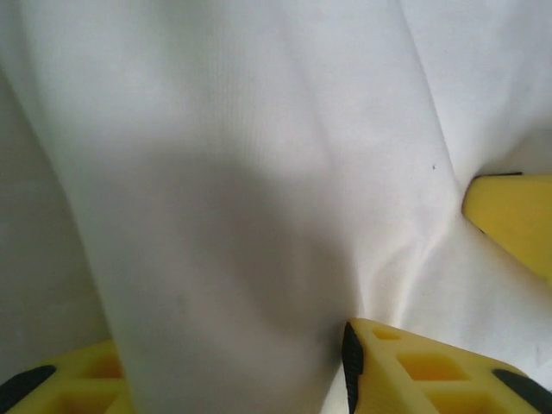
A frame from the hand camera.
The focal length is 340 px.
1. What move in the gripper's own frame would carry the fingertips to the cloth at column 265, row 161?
0.3 centimetres to the left, 4.1 centimetres up and 2.7 centimetres forward
